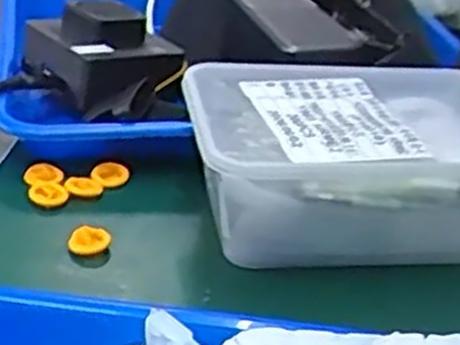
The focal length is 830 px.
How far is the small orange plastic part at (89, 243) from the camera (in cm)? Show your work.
Opposite edges: (67, 240), (112, 240)
True size ≈ 2.2 cm
Size in the image = 112 − 67 = 45 px
Depth = focal length × true size / size in the image = 830 × 2.2 / 45 = 40.6 cm
